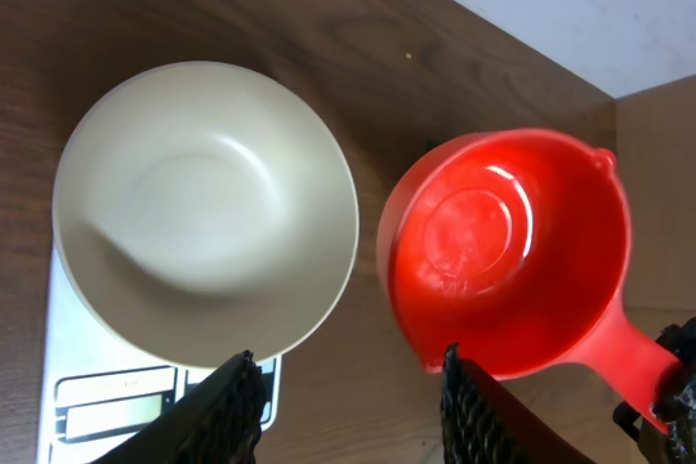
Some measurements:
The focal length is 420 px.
Does dragging the white scale seen at 111,387 leftward take it away from the middle of the image?
yes
If the white scale seen at 111,387 were knocked straight sideways toward the farther of the photo's left and right edges, which edge would it head for, left or right?
right
